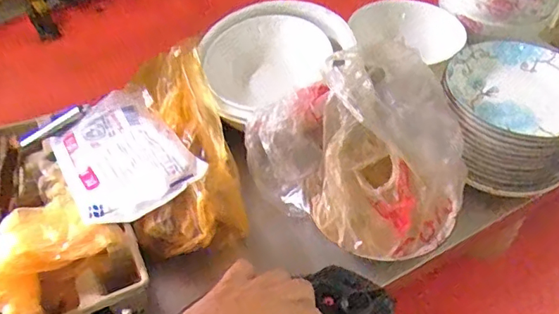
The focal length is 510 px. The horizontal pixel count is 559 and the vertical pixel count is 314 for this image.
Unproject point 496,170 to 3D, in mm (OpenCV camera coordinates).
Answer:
(283, 17, 660)

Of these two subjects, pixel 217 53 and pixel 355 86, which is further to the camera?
pixel 217 53

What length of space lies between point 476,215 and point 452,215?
0.245ft

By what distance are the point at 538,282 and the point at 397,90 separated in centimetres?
39.1

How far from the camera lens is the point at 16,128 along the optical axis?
719mm

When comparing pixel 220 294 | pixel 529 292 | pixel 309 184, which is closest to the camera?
pixel 220 294

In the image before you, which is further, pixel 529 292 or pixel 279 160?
pixel 529 292

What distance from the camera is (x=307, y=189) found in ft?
2.236

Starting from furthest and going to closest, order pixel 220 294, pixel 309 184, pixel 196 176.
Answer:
pixel 309 184 → pixel 196 176 → pixel 220 294

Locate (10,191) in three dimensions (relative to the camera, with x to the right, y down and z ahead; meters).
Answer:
(-0.351, 0.045, 0.662)

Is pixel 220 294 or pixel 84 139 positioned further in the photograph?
pixel 84 139

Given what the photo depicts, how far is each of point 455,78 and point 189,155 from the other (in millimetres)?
383

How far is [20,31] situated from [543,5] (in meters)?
1.234

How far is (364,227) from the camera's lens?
62.0 centimetres

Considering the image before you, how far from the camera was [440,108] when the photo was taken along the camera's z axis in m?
0.692

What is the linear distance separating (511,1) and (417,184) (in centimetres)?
40.5

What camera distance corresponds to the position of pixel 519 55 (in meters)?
0.738

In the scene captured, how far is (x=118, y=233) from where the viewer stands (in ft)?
1.932

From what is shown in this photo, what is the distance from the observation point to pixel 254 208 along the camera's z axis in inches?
27.52

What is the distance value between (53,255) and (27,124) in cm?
26.0

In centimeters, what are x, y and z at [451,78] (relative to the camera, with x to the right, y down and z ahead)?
(23.9, -10.9, 70.5)

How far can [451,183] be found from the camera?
0.648m

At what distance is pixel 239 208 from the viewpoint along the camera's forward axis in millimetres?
659
